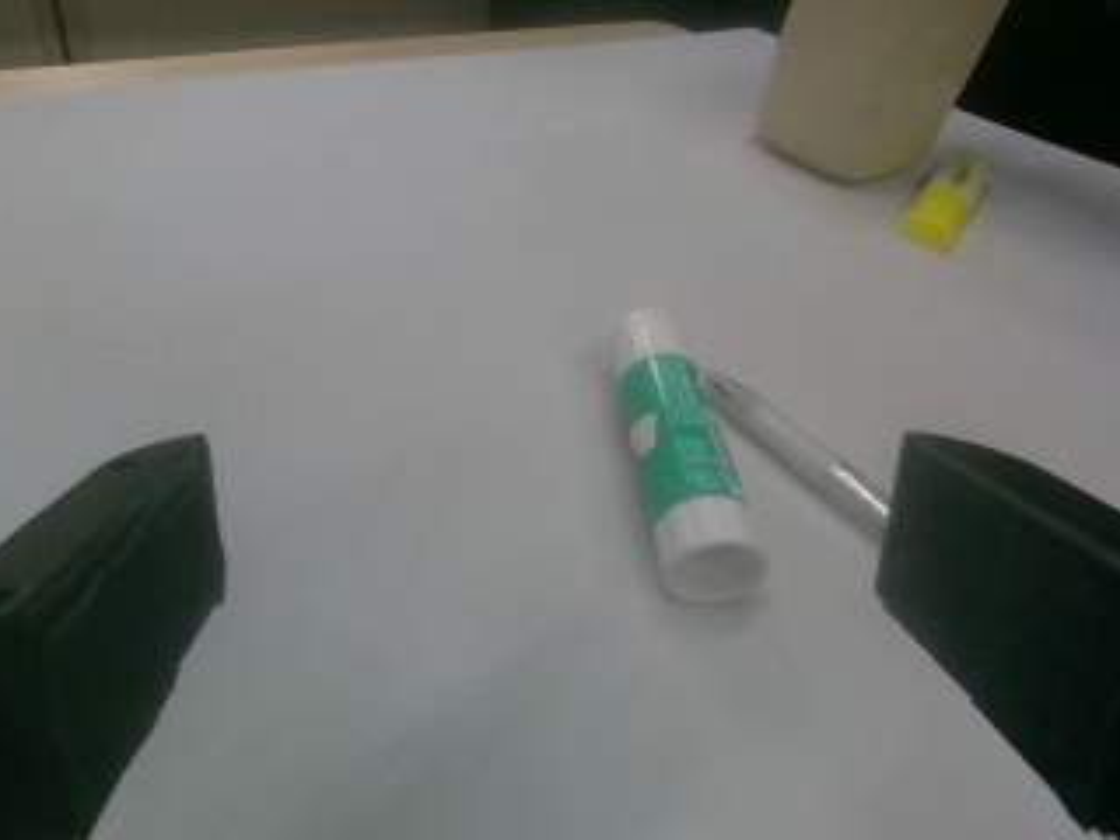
The estimated distance from the silver pen at pixel (855,498) to the glue stick at pixel (708,558) is 6.6 cm.
The width of the glue stick at pixel (708,558) is 2.3 cm.
